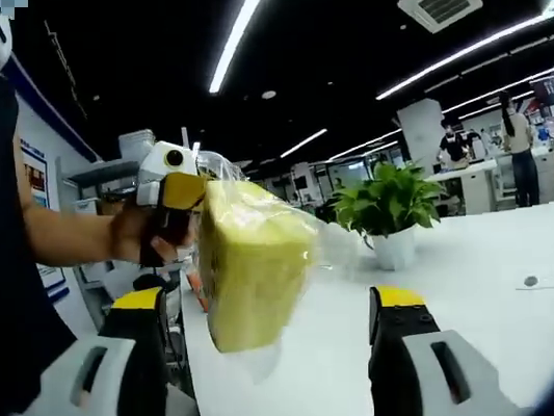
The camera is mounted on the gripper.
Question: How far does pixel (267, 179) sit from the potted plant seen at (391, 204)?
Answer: 5.635 metres.

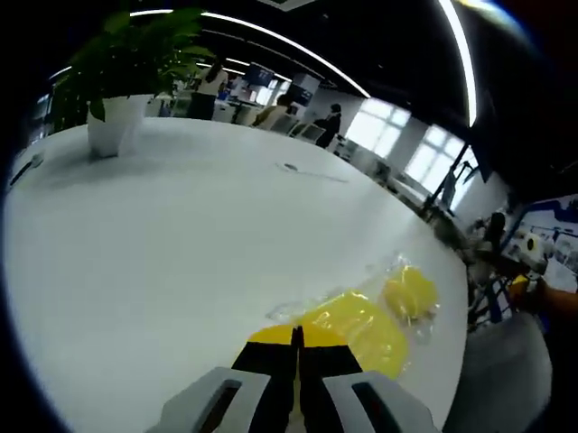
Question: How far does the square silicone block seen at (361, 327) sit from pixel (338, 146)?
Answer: 4.497 metres.

